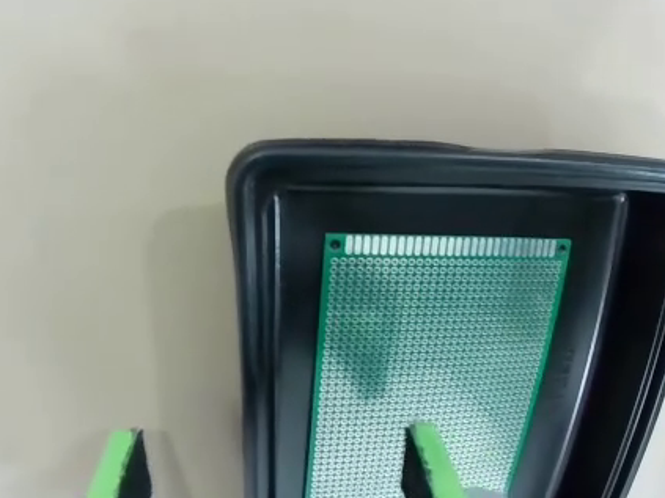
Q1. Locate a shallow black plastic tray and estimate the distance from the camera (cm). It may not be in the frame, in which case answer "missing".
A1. (253, 360), 12.8 centimetres

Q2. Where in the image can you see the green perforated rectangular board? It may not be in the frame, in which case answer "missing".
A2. (433, 376)

